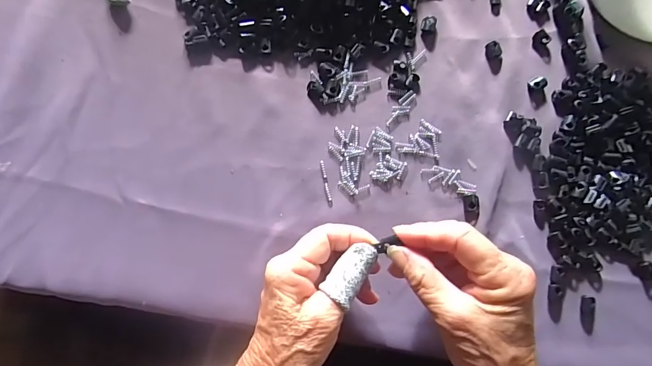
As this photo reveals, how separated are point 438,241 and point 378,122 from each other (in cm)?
13.6

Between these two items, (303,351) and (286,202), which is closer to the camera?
(303,351)

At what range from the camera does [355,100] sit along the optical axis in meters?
0.341

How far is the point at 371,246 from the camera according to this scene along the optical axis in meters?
0.262

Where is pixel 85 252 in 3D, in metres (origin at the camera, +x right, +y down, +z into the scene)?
(-0.199, 0.057, 0.317)

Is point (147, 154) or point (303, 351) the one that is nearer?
point (303, 351)

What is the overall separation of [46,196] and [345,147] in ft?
0.847

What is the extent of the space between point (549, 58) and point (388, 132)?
164mm

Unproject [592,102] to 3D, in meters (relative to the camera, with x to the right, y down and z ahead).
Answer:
(0.231, -0.070, 0.333)

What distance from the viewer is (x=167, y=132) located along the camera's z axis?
334 millimetres

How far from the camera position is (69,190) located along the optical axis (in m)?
0.327

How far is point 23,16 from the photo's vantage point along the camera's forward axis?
0.341 m

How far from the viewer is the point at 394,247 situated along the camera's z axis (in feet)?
0.838

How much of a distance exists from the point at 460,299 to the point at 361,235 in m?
0.076

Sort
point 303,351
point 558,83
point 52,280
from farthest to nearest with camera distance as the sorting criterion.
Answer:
point 558,83, point 52,280, point 303,351

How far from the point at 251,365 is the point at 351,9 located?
11.46 inches

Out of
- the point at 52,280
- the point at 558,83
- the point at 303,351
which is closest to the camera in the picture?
the point at 303,351

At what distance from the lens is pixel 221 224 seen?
0.319 metres

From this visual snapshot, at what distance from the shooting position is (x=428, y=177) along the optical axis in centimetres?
33.2

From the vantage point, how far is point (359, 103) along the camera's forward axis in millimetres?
342

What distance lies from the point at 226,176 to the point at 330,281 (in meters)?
0.136

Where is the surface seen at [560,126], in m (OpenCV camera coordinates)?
(0.206, -0.050, 0.337)

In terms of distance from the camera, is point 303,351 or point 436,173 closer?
point 303,351
